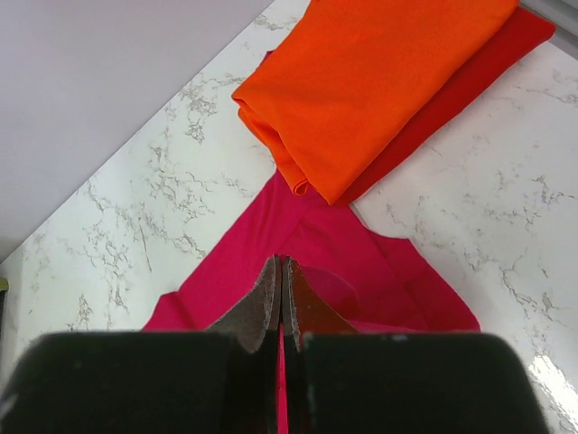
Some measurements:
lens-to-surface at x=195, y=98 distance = 56.4 cm
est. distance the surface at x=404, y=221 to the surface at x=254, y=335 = 28.6 cm
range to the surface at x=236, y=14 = 53.3 cm
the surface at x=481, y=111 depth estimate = 32.7 cm
